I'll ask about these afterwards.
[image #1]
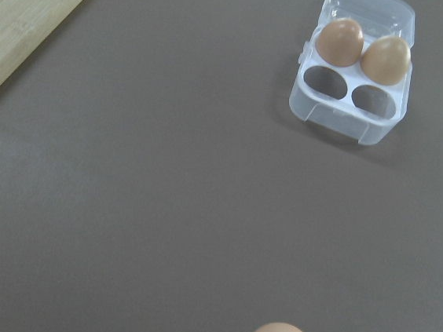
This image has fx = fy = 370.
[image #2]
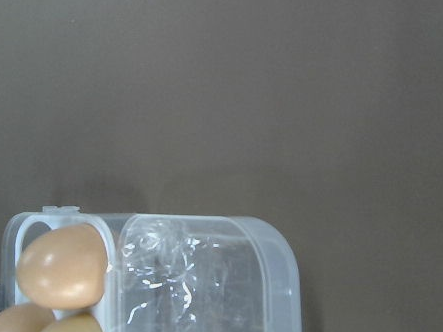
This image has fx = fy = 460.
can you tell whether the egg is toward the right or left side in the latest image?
Left

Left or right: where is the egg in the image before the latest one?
Right

